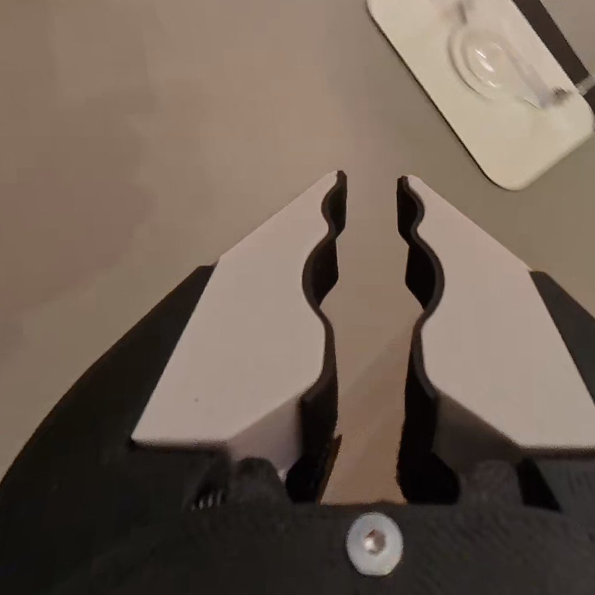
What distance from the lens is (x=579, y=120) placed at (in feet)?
1.342

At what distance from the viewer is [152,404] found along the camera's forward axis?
7.6 centimetres

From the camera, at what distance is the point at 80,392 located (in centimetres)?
7.9

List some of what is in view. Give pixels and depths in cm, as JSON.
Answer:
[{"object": "white stand", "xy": [478, 79], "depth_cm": 38.5}]

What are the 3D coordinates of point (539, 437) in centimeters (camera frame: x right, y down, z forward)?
(3.4, 1.9, 6.3)

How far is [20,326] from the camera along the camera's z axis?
0.297 m

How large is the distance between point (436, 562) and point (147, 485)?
3.6 cm

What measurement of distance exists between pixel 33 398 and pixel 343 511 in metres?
0.278

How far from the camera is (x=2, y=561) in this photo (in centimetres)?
6.3

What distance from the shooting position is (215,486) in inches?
2.71

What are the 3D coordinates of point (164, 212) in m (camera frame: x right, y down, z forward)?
(-0.083, -0.060, 0.321)

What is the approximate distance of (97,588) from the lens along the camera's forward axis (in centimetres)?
5.5

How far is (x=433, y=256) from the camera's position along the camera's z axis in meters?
0.095
